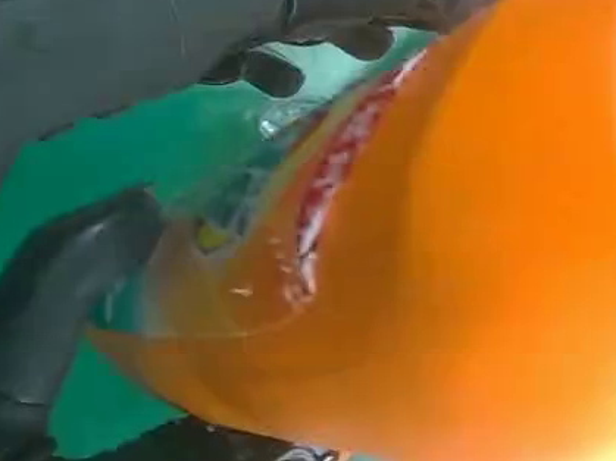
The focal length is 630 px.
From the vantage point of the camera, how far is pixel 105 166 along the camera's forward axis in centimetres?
37.1

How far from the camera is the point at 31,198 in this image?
33.4 centimetres

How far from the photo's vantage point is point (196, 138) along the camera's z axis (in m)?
0.434

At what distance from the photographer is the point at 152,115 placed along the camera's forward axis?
0.397 metres
